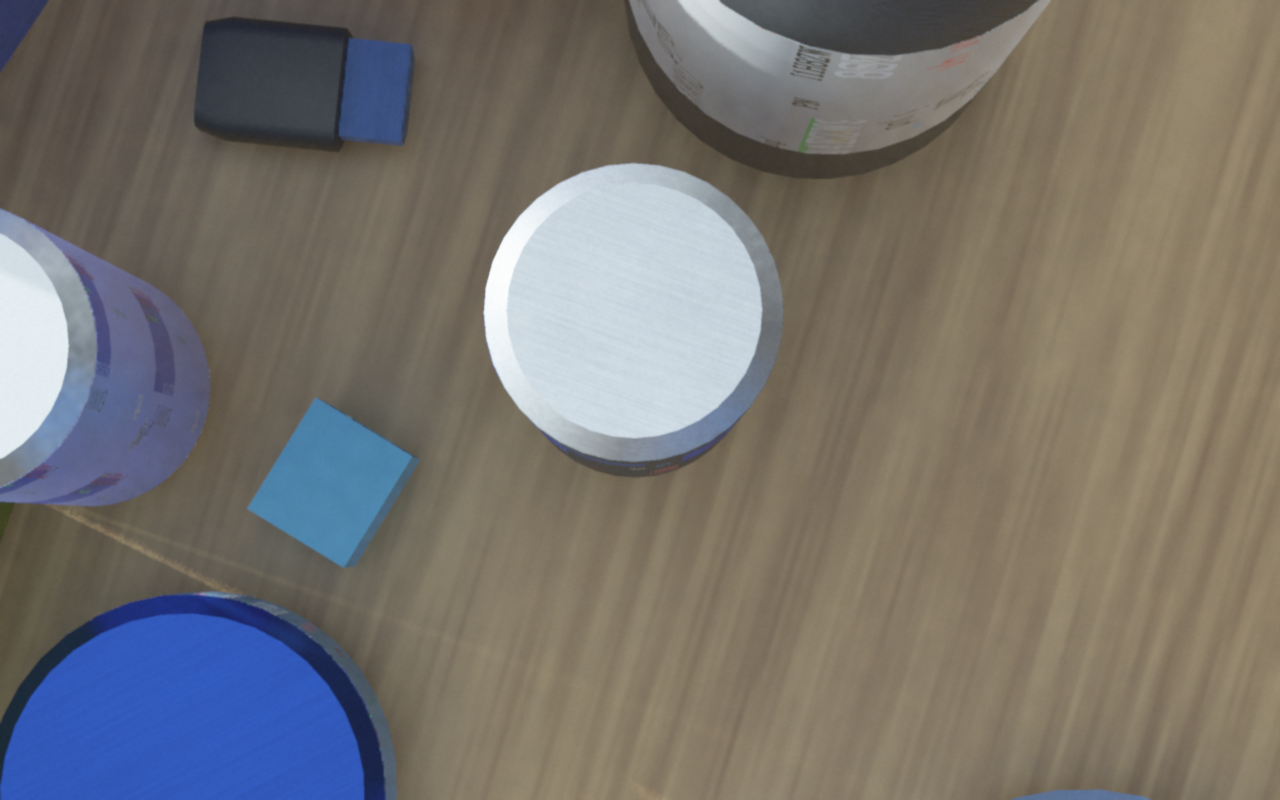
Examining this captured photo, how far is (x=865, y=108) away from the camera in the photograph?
1.644 ft

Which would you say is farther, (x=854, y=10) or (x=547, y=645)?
(x=547, y=645)

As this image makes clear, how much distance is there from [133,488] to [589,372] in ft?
0.490

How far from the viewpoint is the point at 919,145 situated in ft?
1.936

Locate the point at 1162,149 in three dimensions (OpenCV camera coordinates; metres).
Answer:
(0.119, -0.057, 0.601)

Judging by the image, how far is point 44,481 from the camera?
488mm

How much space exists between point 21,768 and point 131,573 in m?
0.056

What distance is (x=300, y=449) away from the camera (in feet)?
1.888

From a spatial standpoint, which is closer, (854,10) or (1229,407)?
(854,10)

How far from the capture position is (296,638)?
0.563m

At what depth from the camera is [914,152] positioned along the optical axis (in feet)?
1.971

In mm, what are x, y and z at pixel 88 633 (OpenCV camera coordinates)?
(-117, 50, 562)

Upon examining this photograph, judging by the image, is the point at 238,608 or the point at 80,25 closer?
the point at 238,608

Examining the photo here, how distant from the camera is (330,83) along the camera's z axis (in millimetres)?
586

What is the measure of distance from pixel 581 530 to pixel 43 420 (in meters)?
0.163

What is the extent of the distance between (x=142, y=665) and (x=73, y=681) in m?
0.015

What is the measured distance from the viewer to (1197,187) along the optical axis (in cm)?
60.1
